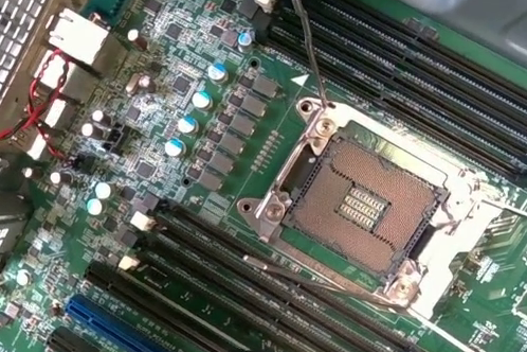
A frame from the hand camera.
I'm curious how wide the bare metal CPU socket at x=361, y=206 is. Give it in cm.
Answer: 5.9cm
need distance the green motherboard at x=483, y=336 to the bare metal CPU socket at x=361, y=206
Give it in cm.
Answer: 8.4cm
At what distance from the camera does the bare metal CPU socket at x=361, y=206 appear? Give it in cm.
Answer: 20.0cm
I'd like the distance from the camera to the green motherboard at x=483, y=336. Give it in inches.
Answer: 7.7in
